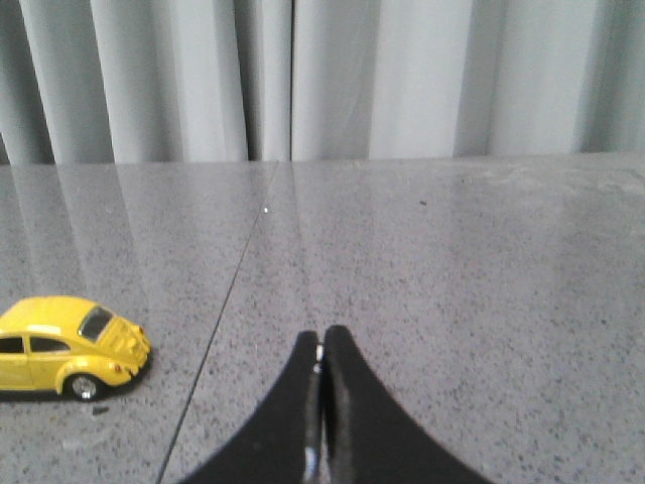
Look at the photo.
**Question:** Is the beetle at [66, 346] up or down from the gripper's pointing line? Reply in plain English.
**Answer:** It's down.

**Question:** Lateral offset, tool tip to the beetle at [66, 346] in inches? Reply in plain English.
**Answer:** Maybe 5.0 inches to the left.

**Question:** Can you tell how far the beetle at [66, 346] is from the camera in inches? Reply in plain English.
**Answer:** About 9.6 inches.

